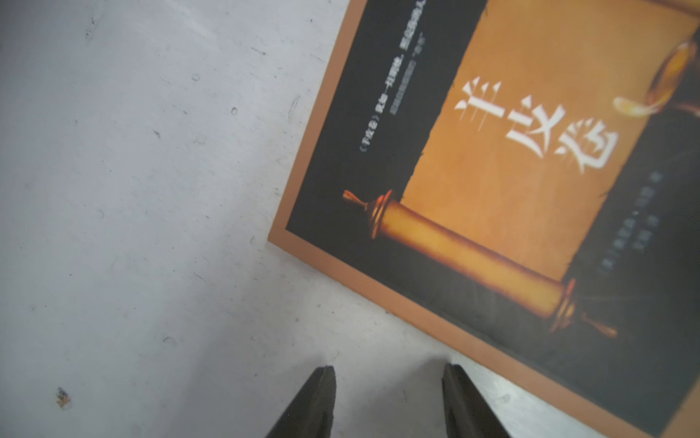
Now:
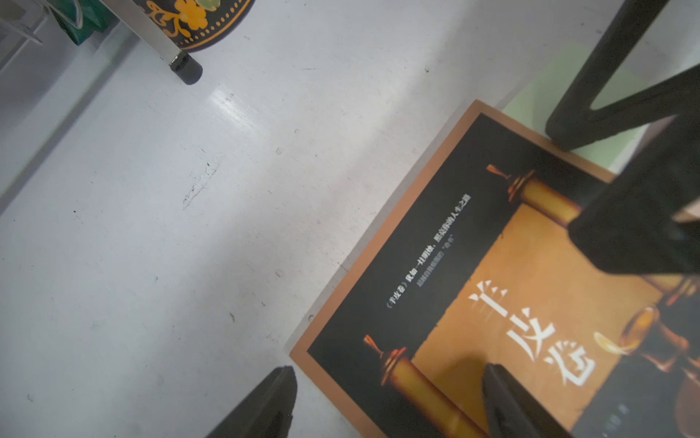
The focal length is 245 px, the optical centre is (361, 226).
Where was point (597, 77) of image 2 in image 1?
out of view
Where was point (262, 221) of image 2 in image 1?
[176, 28]
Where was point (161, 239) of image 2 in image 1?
[79, 86]
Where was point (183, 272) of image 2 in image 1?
[109, 111]
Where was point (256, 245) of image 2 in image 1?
[175, 56]
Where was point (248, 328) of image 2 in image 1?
[183, 142]
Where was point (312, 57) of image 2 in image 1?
out of view
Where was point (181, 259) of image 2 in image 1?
[104, 98]
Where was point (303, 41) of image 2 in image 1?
out of view
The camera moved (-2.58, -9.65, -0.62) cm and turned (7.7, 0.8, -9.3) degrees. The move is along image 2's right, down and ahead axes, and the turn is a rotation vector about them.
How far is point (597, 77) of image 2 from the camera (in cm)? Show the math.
In image 1: out of view, so can't triangulate
Depth ≈ 9.8 cm
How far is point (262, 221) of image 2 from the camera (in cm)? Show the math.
In image 1: (176, 28)
Lens distortion: small, but non-square pixels can throw off triangulation
Depth ≈ 15.4 cm
